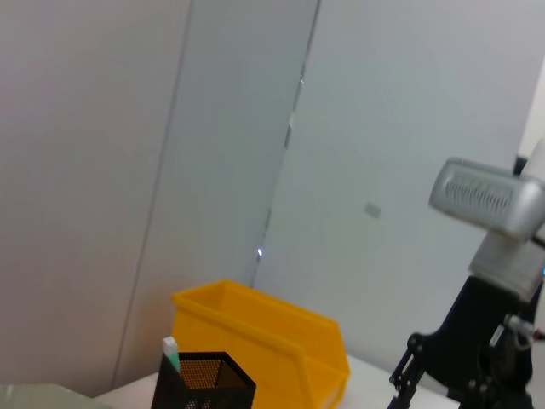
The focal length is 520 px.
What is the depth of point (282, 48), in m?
0.870
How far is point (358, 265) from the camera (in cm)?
95.8
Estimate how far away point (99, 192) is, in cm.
55.9
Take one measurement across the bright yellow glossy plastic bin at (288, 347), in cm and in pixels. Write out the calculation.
Real size ≈ 23.4 cm
Edges: (175, 318), (345, 384)
Size in the image = √((345 - 175)² + (384 - 318)²) = 182 px
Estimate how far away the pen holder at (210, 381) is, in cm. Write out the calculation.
Real size ≈ 9.0 cm
Edges: (157, 380), (251, 380)
Size in the image = 251 - 157 = 94 px
Depth = focal length · real size / size in the image = 520 · 9.0 / 94 = 49.8 cm
